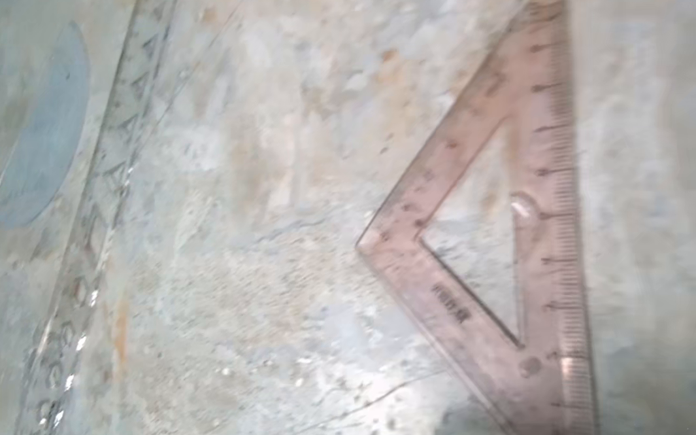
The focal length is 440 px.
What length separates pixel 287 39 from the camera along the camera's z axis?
0.506 ft

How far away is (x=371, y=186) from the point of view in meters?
0.125

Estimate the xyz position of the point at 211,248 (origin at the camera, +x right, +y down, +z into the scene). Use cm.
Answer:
(-4.4, 1.0, 16.1)

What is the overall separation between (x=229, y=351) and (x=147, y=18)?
0.139 metres

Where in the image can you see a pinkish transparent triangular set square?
(551,181)

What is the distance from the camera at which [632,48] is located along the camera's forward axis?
0.089m

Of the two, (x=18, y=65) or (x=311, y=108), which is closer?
(x=311, y=108)

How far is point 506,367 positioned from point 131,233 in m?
0.156

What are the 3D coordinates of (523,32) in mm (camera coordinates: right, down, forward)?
(44, -43, 104)

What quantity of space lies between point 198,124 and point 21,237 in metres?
0.138

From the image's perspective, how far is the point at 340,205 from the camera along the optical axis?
0.428ft

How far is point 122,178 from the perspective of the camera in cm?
20.3

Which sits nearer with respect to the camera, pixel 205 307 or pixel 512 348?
pixel 512 348

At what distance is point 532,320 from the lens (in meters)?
0.093

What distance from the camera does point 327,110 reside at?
13.9 centimetres

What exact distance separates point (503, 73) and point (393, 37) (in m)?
0.036

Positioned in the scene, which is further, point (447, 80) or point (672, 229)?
point (447, 80)

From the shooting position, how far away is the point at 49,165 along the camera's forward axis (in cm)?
24.8
